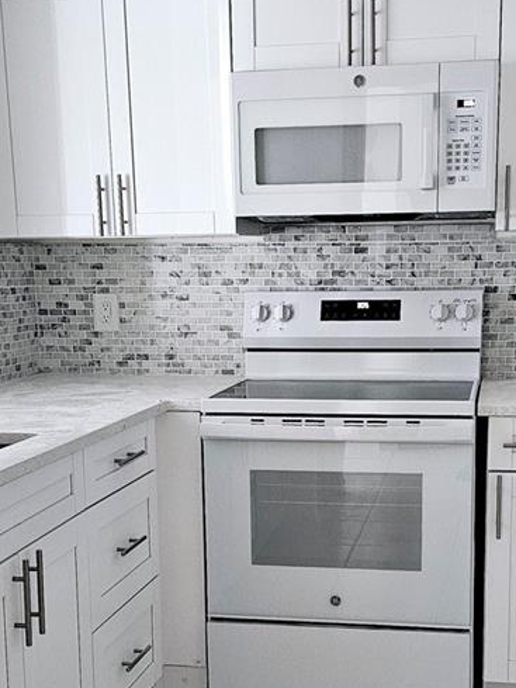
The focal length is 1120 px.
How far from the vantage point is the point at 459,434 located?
9.76 feet

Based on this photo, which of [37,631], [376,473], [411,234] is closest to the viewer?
[37,631]

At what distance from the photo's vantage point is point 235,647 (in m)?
3.18

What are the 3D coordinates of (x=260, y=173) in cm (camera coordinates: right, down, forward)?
(1, -49, 340)

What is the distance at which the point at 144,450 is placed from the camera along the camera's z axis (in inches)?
120

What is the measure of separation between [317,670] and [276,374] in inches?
38.9

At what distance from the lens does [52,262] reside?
3.92 meters

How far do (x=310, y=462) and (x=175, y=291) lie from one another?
3.24ft

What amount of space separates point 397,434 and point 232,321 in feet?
3.16

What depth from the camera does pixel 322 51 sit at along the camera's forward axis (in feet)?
11.0

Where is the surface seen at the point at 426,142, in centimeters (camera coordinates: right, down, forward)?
(48, -56, 325)

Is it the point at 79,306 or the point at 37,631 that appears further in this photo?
the point at 79,306

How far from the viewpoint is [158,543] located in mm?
3183

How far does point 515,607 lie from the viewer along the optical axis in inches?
121

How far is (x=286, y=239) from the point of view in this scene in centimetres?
372

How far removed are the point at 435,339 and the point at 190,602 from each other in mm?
1120

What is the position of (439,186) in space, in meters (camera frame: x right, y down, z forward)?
(0.52, -0.44, 3.28)

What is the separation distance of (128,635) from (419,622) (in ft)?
2.65

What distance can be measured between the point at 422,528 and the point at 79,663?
1016mm

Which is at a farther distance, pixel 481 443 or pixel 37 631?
pixel 481 443

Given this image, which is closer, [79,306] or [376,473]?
[376,473]

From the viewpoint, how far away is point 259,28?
3398mm

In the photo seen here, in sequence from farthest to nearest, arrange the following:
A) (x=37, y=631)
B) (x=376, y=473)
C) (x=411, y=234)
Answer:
(x=411, y=234), (x=376, y=473), (x=37, y=631)
